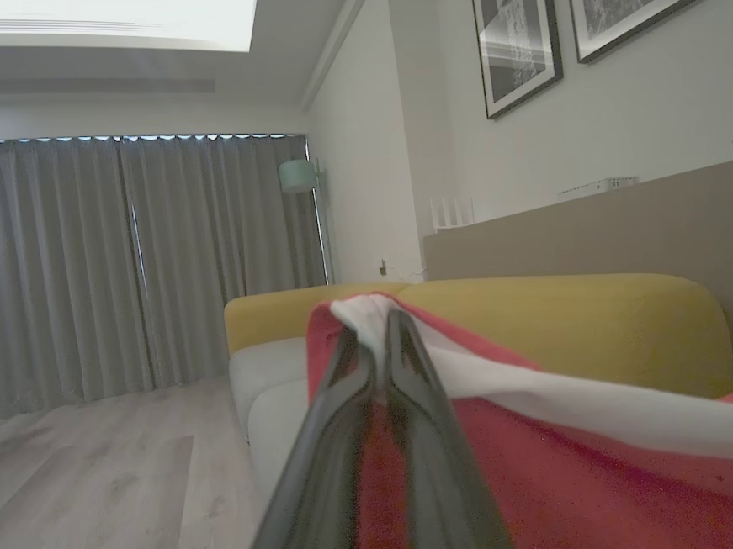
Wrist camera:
Checking: how far is pixel (x=170, y=155) from my camera right now?
a. 3.6 m b. 1.2 m c. 2.1 m d. 0.7 m
a.
Is it the case that pixel (x=192, y=488) is closer to the camera than pixel (x=39, y=64)?
a. Yes b. No
a.
How far is pixel (x=586, y=253) away from pixel (x=278, y=251)?
a. 5.0 m b. 3.0 m
b.
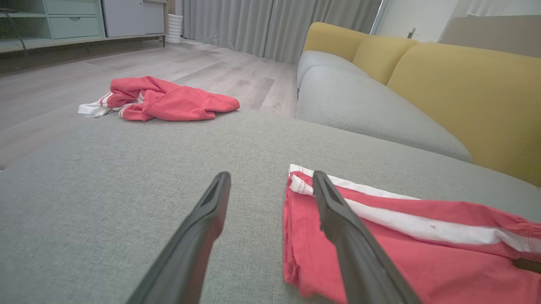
Checking: how far is pixel (x=83, y=44) from my camera right now?
a. 1.3 m b. 1.9 m
b.
Is it the case that pixel (x=296, y=175) is closer to the camera than pixel (x=87, y=55)?
a. Yes b. No
a.
How far is pixel (x=83, y=44) away from pixel (x=296, y=175)?
a. 5.4 m b. 2.7 m
b.
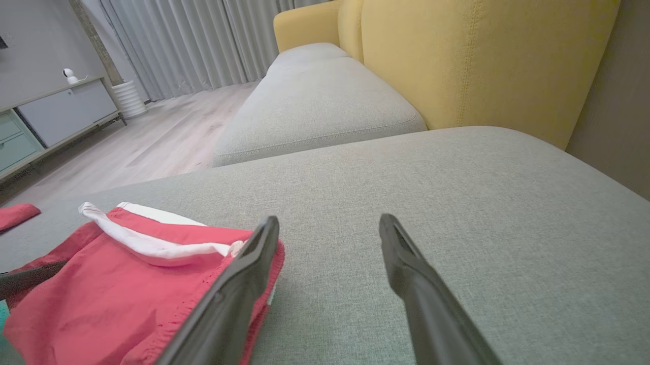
Checking: how far is pixel (x=334, y=141) from my camera right now?
a. 0.3 m b. 0.6 m
b.
Is it the case that pixel (x=552, y=204) is closer to the camera than pixel (x=111, y=172)?
a. Yes b. No
a.
How far is pixel (x=552, y=204) away from pixel (x=111, y=172)?
a. 1.0 m b. 4.5 m c. 2.1 m d. 9.6 m
c.
